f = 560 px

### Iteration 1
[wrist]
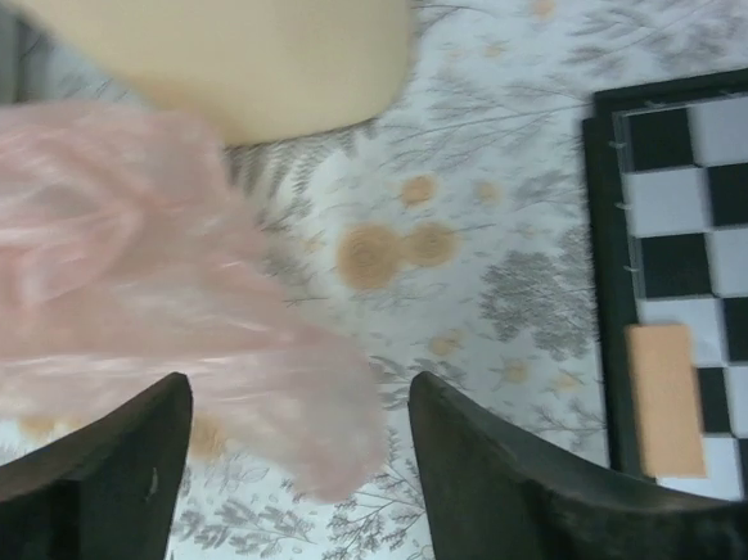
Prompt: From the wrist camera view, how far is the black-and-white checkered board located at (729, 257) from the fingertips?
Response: Approximately 0.265 meters.


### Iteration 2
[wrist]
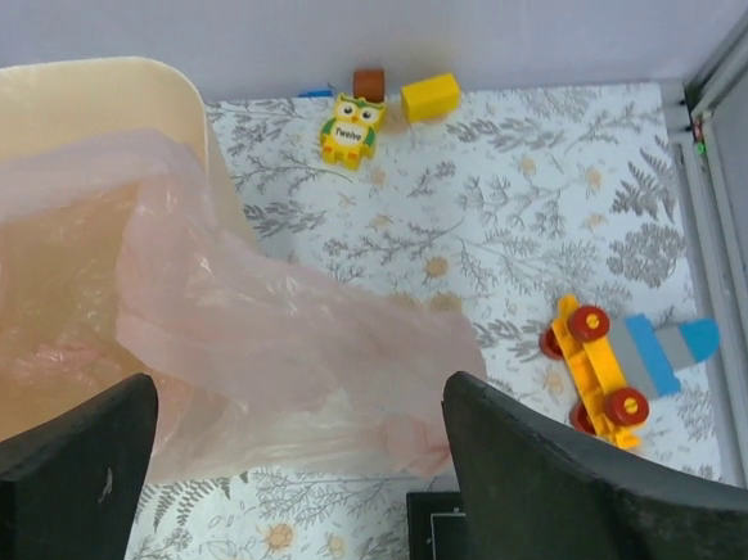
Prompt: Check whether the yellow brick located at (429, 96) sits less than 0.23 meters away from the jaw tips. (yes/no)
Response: No

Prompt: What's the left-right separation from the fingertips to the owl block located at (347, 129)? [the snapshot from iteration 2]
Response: Probably 0.044 meters to the right.

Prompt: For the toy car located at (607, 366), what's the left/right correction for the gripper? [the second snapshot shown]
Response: Close to 0.224 meters to the right.

